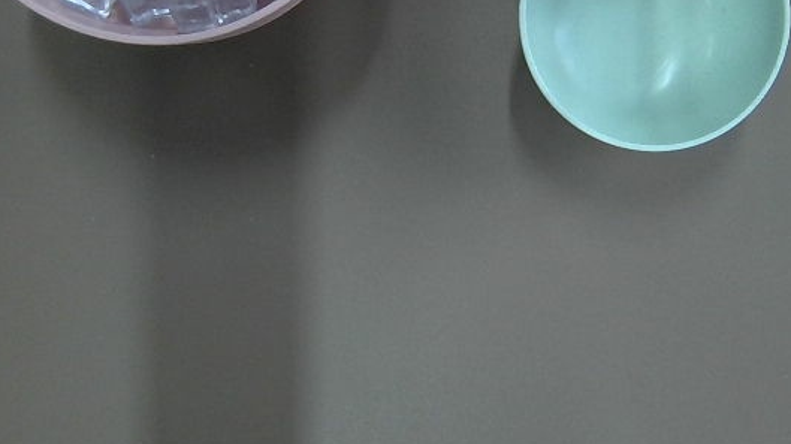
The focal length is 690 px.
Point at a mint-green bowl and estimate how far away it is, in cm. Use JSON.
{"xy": [654, 0], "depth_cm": 39.6}
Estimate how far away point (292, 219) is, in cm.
39.8
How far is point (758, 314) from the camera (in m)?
0.403
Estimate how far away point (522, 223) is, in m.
0.400
